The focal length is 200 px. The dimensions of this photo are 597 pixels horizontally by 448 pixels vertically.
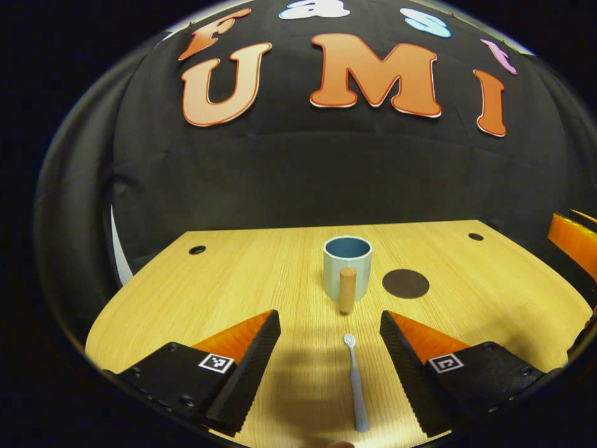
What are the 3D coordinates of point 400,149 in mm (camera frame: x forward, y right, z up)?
(495, 295, 258)

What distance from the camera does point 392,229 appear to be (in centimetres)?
56.3

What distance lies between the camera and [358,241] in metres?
0.333

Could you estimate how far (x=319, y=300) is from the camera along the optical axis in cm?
32.1

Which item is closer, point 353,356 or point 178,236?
point 353,356

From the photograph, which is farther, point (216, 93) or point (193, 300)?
point (216, 93)

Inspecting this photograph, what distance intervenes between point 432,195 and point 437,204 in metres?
0.048

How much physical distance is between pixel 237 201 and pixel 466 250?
0.712 meters

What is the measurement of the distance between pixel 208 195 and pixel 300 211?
1.074ft

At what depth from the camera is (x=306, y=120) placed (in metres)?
0.491

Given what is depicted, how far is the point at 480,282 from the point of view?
26.1 cm

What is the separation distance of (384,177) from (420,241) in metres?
0.246

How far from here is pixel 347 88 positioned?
0.420 meters

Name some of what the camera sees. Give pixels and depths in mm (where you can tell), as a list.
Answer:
- wooden desk [231,292]: 351 mm
- wooden peg-like handle [347,289]: 247 mm
- dark round coaster [405,284]: 320 mm
- toothbrush [355,382]

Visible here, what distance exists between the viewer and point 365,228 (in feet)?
1.948

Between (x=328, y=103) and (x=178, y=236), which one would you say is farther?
(x=178, y=236)

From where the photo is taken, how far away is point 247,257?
1.559 feet

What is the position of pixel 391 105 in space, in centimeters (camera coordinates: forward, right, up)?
(42.9, 25.2, 39.8)
